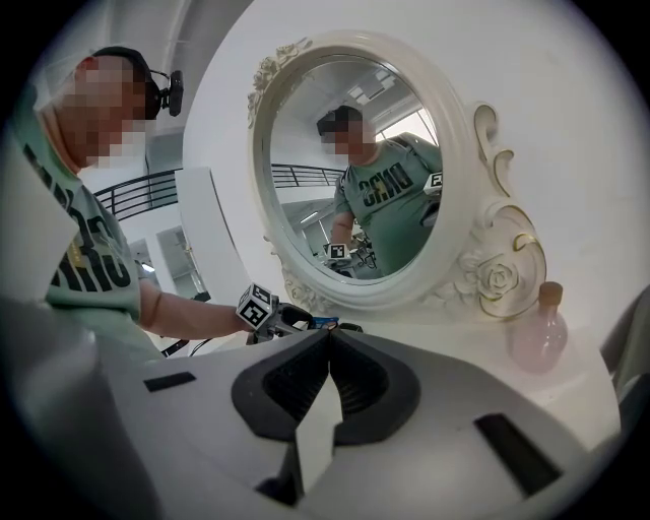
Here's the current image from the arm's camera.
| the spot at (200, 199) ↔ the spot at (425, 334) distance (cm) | 131.9 |
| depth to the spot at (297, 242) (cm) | 47.9 |
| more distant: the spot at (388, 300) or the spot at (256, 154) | spot at (256, 154) |
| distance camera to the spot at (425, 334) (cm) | 25.0 |
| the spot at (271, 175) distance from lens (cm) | 45.7 |
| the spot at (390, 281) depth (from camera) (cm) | 29.2 |
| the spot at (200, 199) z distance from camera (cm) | 83.5 |
